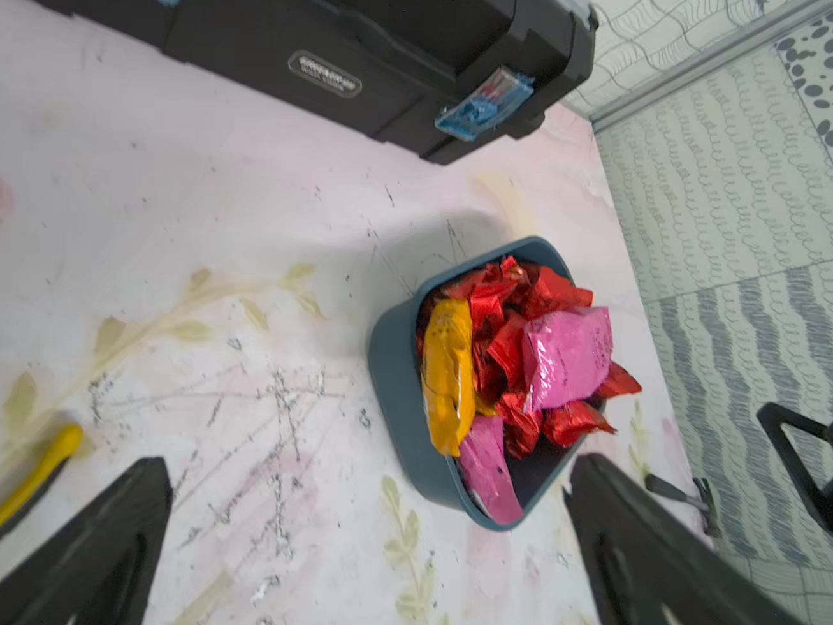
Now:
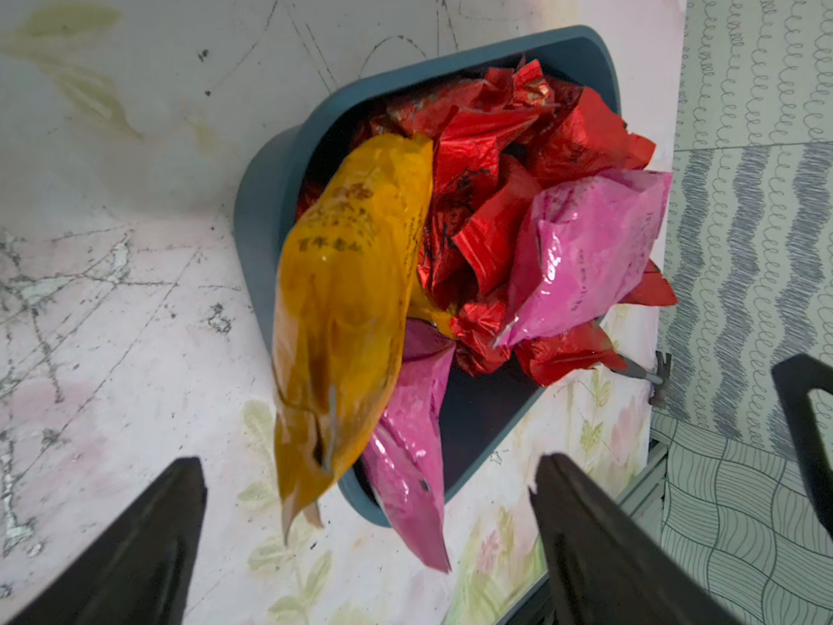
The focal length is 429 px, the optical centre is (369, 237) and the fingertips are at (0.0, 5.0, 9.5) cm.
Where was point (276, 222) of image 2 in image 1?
[408, 342]
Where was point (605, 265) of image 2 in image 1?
[576, 359]
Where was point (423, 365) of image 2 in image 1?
[486, 419]
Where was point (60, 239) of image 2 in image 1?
[297, 370]
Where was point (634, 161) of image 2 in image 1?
[583, 302]
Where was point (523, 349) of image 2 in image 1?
[546, 426]
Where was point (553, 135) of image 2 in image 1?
[532, 295]
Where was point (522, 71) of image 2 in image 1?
[505, 262]
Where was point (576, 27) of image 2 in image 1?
[530, 237]
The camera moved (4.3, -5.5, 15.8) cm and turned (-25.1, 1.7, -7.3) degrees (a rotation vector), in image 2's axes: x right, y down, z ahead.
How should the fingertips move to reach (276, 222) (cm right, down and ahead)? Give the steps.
In image 1: (408, 342)
Lens distortion: small
With the camera's turn undone = (408, 342) rotated by (25.1, -1.7, 7.3) degrees = (393, 155)
Parallax in x = 393 - 276 = 117 px
Pixels from centre = 393 - 369 = 24 px
Depth = (focal length * move right - pixels from centre * move ahead) / parallax = (429 * 4.3 - 24 * 15.8) / 117 = (1844.7 - 379.2) / 117 = 1465.5 / 117 = 12.5 cm
Right of the camera = (x - centre x) * depth / focal length = (276 - 369) * 12.5 / 429 = -2.7 cm
Down from the camera = (y - centre y) * depth / focal length = (222 - 237) * 12.5 / 429 = -0.4 cm
From the fingertips = (right, down, depth) - fingertips = (-2.7, -0.4, 12.5) - (0.0, 5.0, 9.5) = (-2.7, -5.4, 3.0) cm
Between the fingers? no
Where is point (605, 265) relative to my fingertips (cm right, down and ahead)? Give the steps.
In image 1: (576, 359)
Lens distortion: small, but non-square pixels can throw off triangulation
Depth by eye ~ 18.6 cm
Right of the camera = (x - centre x) * depth / focal length = (605 - 369) * 18.6 / 429 = 10.2 cm
Down from the camera = (y - centre y) * depth / focal length = (265 - 237) * 18.6 / 429 = 1.2 cm
From the fingertips = (right, down, depth) - fingertips = (10.2, 1.2, 18.6) - (0.0, 5.0, 9.5) = (10.2, -3.8, 9.1) cm
Between the fingers? no
